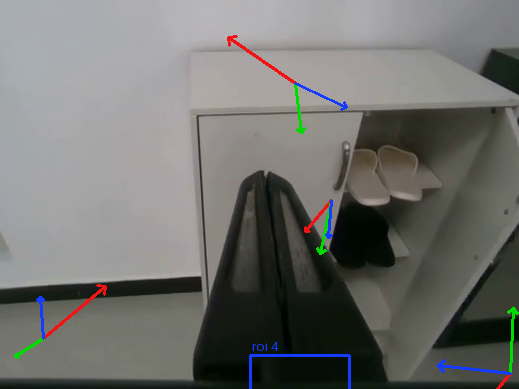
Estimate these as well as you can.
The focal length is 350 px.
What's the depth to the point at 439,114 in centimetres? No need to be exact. 82
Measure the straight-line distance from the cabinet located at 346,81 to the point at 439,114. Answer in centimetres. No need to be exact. 31
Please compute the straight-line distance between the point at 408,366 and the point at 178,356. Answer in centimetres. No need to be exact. 66
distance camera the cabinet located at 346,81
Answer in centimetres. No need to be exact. 64
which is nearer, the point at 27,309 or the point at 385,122 point at 385,122
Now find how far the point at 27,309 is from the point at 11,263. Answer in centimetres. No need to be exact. 19
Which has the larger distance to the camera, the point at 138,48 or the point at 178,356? point at 178,356
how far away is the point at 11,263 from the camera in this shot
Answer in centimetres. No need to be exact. 104
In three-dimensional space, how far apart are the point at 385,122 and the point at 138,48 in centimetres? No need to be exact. 64
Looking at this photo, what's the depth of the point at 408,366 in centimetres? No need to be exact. 99
